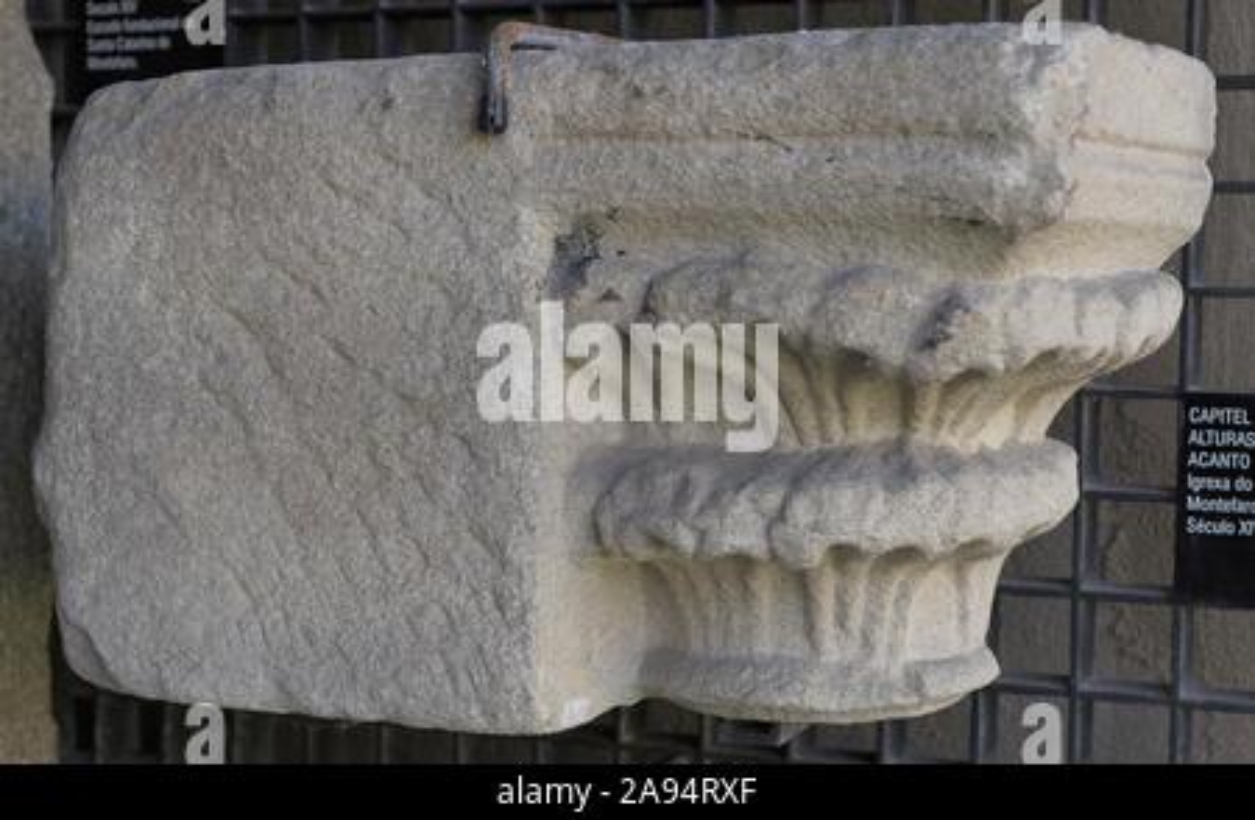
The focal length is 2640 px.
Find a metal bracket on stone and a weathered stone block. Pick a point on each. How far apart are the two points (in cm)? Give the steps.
Metal bracket on stone: pixel (503, 62), depth ≈ 120.0 cm
Weathered stone block: pixel (609, 202), depth ≈ 118.7 cm
Gap in the image plane ≈ 8.0 cm
Depth gap = 120.0 − 118.7 = 1.3 cm
Distance = √(gap in the image plane² + depth gap²) = √(8.0² + 1.3²) = 8.1 cm
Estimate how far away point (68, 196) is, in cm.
131.5
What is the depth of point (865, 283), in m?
1.138
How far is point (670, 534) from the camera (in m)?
1.191
